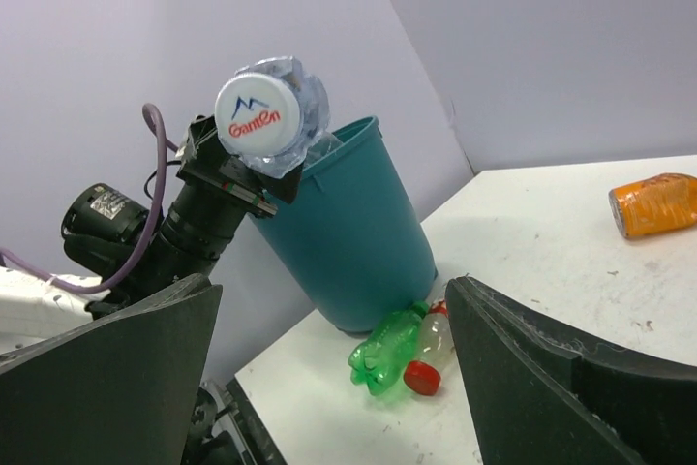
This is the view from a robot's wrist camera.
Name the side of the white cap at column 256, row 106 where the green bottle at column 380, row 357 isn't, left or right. Left
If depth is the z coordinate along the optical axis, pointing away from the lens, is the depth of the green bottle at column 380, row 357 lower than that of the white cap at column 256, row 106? No
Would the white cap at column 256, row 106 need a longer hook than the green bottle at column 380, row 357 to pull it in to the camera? No
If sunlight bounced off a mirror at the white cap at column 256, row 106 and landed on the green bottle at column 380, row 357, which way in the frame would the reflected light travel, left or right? Right
